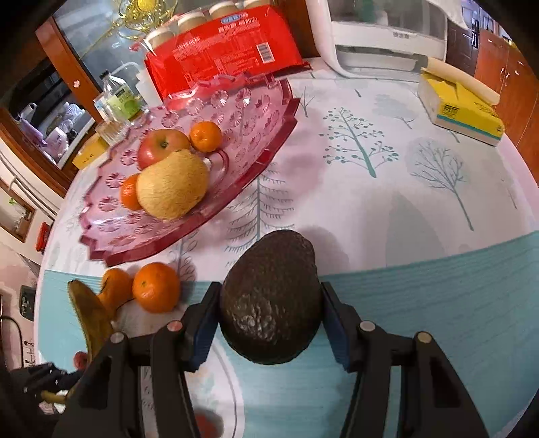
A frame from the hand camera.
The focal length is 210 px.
To fit around the dark avocado, the fingers should spread 52 mm.
The dark avocado sits 84 mm from the camera.
Measured point to point, the dark avocado located at (273, 303) and the dish located at (255, 111) are 211 mm apart.
